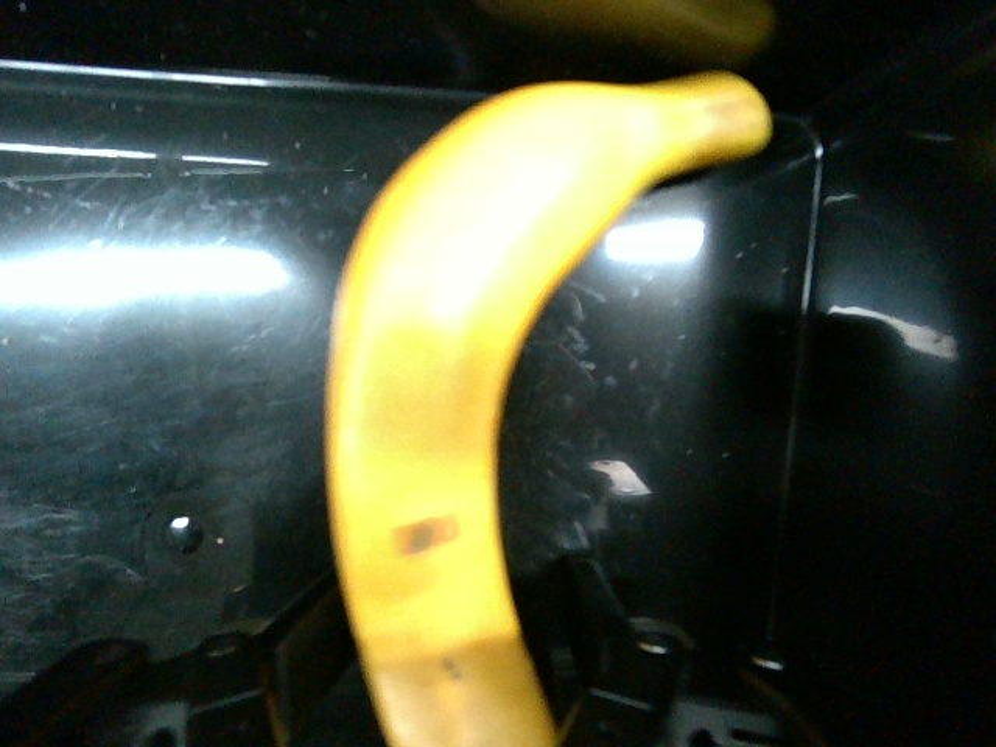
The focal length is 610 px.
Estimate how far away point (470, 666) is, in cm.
10.7
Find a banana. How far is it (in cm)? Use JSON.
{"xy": [436, 389], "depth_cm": 10.5}
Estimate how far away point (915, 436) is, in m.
0.129
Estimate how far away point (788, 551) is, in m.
0.154
